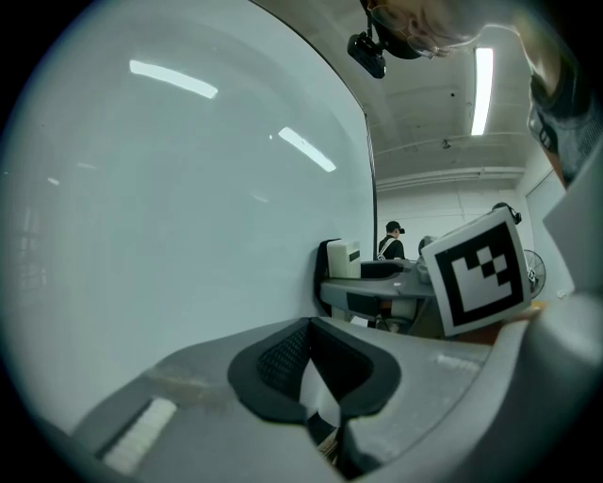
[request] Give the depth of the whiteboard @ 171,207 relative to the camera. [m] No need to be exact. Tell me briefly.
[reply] Maybe 0.08 m.
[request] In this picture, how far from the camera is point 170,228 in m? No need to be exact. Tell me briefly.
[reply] Close to 0.08 m.
